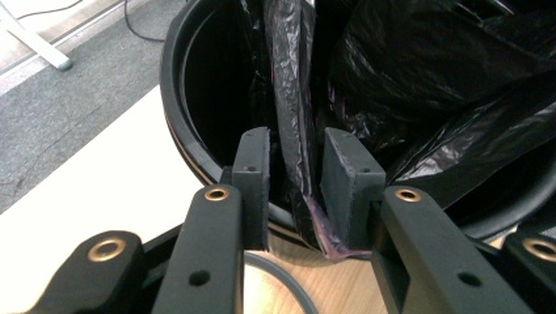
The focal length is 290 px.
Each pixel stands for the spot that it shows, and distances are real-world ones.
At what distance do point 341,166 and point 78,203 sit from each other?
0.447m

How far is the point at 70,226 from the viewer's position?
390 mm

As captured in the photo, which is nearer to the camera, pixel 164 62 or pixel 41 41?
pixel 164 62

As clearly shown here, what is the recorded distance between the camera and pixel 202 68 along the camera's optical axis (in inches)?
8.44

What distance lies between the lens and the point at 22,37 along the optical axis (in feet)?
4.663

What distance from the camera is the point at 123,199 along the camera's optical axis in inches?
16.16

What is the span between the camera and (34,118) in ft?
4.037

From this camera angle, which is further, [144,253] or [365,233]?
[365,233]

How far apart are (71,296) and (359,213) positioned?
6.9cm

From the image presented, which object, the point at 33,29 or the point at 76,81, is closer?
the point at 76,81

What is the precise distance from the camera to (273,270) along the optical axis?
14.43 inches

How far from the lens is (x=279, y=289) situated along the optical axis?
357 mm

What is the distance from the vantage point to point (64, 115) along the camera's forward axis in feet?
4.062

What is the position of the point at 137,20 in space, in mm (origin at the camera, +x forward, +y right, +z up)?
(1550, -773, 753)

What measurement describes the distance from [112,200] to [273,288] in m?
0.261

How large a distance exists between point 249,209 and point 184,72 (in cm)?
13.3

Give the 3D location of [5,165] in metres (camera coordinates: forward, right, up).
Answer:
(1.119, -1.077, -0.034)

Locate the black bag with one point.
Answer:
[293,131]
